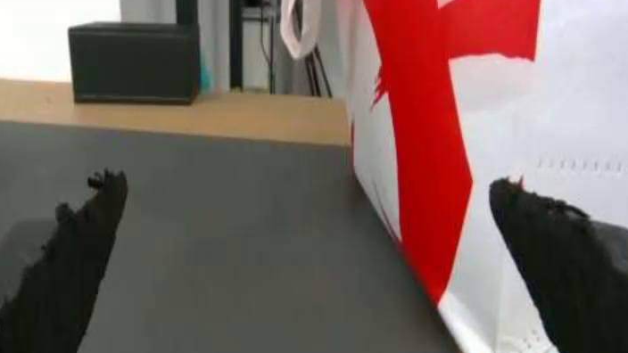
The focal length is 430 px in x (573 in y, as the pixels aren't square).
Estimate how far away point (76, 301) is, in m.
0.10
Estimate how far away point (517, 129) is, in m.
0.20
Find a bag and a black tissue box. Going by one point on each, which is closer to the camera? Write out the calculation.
Bag: at (517, 3), depth ≈ 19.3 cm
Black tissue box: at (122, 61), depth ≈ 72.3 cm
Depths: 19.3 < 72.3
Closer to the camera: bag
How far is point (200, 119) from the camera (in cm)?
65.8
